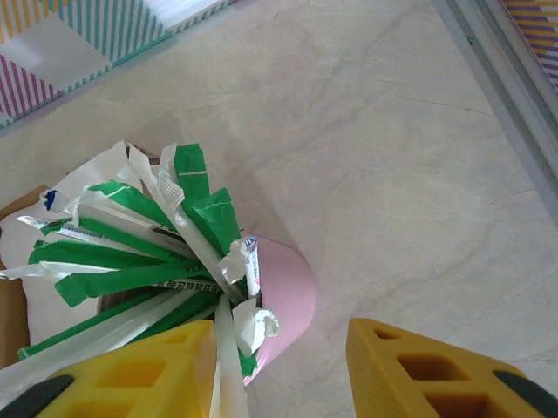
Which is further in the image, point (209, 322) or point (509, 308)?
point (509, 308)

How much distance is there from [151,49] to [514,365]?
1.675ft

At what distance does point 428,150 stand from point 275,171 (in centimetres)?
14.6

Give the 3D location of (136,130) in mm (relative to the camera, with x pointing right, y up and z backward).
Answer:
(-166, 96, -409)

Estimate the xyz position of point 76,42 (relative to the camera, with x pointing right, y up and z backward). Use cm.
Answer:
(-23.8, 20.2, -40.7)

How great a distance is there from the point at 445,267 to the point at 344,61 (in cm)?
22.4

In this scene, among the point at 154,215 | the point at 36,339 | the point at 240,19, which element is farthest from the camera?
the point at 240,19

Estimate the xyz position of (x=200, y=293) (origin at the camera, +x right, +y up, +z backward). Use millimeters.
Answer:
(-51, -58, -237)

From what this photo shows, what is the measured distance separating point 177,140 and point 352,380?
1.153 ft

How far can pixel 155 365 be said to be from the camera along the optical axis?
0.07m

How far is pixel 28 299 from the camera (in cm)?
37.2

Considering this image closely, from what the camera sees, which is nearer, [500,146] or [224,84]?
[500,146]

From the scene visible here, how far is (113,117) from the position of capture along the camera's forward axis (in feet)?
1.39

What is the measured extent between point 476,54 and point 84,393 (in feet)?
1.30

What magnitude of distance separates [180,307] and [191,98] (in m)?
0.26

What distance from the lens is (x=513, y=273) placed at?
0.915ft

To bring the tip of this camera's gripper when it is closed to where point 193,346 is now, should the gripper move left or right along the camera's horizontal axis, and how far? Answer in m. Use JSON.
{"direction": "left", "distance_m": 0.019}

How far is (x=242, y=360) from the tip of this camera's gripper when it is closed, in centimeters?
4.4

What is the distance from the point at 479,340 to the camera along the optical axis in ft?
0.91

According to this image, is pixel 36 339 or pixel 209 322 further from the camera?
pixel 36 339

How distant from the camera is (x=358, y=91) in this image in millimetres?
342

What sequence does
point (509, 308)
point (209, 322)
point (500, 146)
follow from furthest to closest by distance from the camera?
point (500, 146)
point (509, 308)
point (209, 322)

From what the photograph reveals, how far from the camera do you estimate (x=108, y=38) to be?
16.35 inches

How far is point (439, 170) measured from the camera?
0.31m

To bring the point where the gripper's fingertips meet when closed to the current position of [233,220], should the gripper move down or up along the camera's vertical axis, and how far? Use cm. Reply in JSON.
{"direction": "up", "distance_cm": 3.1}

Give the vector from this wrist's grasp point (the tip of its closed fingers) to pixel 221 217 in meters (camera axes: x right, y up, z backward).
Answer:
(-0.023, 0.032, -0.048)

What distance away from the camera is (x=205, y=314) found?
0.762 ft
